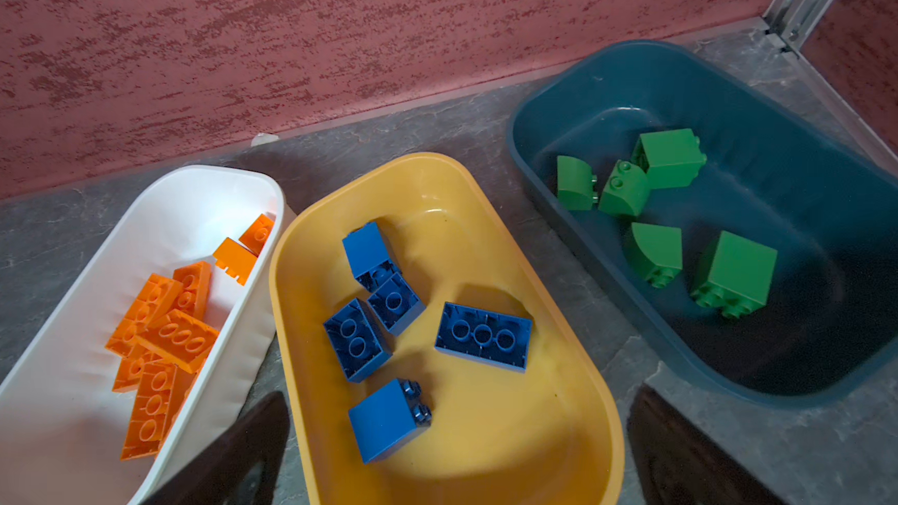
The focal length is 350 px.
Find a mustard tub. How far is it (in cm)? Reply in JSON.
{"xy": [500, 448], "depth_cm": 23.0}
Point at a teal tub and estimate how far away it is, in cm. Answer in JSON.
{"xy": [849, 245], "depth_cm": 22.8}
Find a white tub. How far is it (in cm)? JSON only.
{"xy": [61, 342], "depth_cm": 27.6}
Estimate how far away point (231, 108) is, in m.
0.415
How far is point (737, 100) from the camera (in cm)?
25.5
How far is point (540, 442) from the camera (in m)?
0.227
